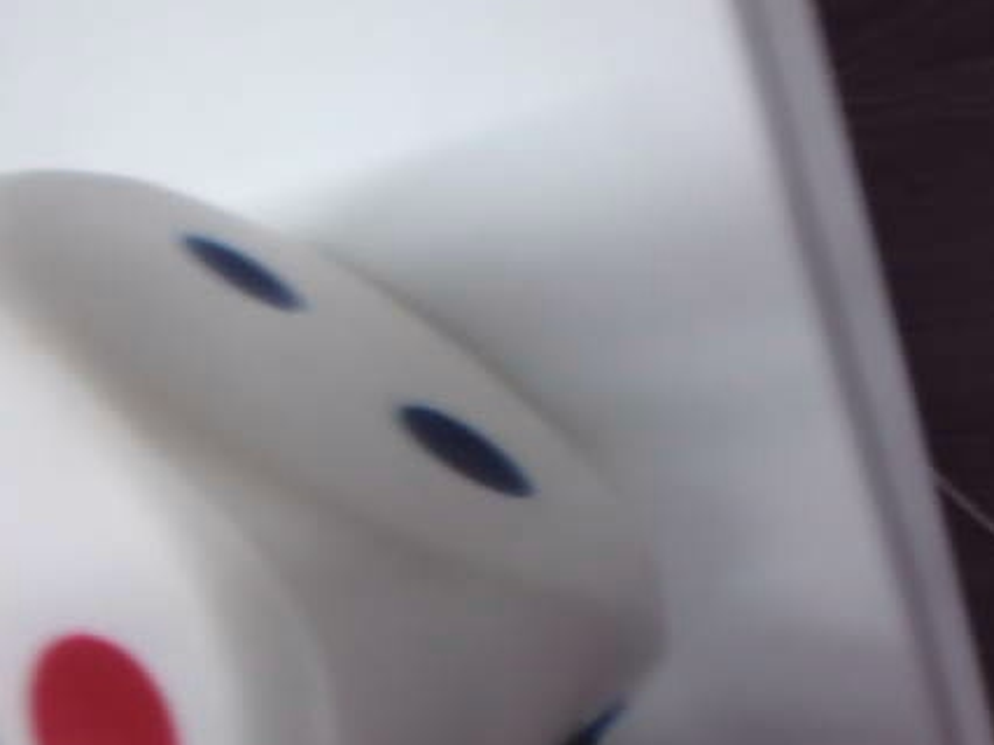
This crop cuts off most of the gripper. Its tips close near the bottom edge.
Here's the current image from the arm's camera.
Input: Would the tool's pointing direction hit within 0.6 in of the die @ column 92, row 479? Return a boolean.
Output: false
